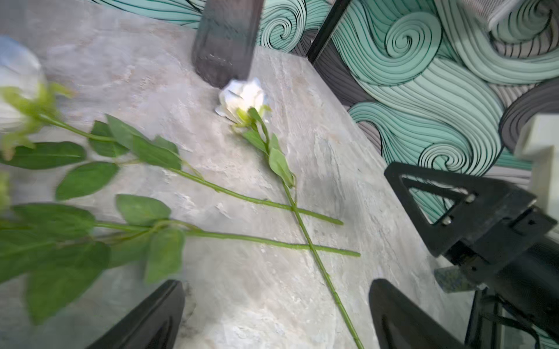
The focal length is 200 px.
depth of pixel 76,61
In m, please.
0.25 m
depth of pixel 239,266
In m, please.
0.21 m
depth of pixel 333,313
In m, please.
0.24 m
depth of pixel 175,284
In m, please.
0.09 m
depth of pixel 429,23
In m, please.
0.45 m
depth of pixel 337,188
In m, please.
0.36 m
